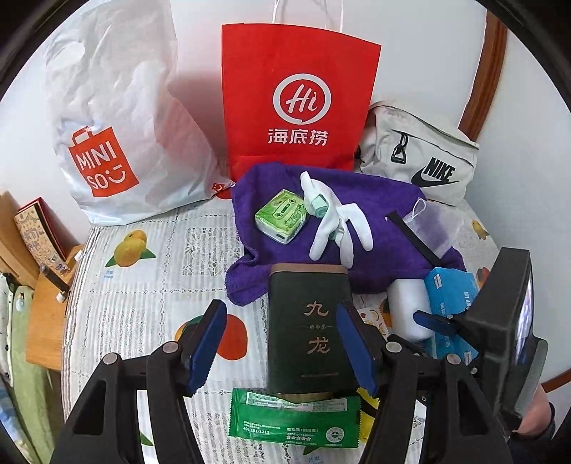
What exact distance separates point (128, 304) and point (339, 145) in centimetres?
39.7

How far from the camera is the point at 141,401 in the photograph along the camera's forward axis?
158mm

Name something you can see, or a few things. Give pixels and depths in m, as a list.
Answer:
- dark green tin (309, 328): 0.173 m
- white plastic bag (118, 125): 0.156 m
- red paper bag (300, 100): 0.263 m
- green tissue pack (282, 216): 0.288 m
- purple towel (375, 214): 0.351 m
- fruit-print tablecloth (143, 286): 0.240 m

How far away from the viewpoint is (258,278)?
0.222m

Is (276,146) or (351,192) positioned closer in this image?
(276,146)

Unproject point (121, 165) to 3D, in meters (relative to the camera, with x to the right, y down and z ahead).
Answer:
(-0.189, -0.097, 0.193)

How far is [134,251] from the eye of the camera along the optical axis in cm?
26.8

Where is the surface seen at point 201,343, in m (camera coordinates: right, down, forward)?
(-0.033, 0.039, 0.079)

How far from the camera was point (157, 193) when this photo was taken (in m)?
0.256

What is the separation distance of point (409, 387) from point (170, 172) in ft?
0.996

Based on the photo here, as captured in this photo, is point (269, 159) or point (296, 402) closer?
point (296, 402)

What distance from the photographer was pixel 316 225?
0.318 metres

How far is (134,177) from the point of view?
0.705ft

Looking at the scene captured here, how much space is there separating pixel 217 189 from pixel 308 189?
0.527ft

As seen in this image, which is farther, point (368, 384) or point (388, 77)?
point (388, 77)

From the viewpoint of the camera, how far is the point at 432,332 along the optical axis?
0.206m

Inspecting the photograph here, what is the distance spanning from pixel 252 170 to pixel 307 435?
0.358 metres

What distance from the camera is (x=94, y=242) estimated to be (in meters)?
0.267
